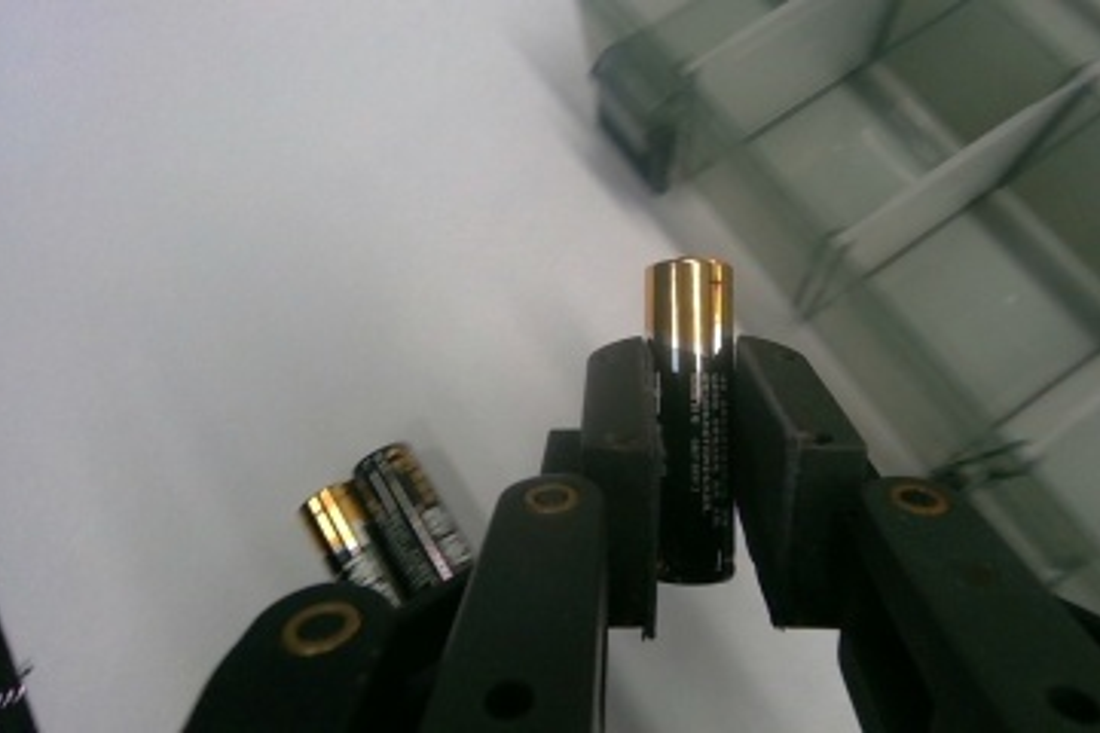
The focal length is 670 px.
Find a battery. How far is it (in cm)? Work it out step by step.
Location: (689, 282)
Edge pixels: (689, 258), (689, 581)
Size in pixels = 581 - 258 = 323 px
Real size: about 4.7 cm
Distance = focal length * real size / size in pixels = 670 * 4.7 / 323 = 9.7 cm
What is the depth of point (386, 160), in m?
0.18
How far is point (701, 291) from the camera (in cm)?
9.8
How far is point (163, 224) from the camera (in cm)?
18.2
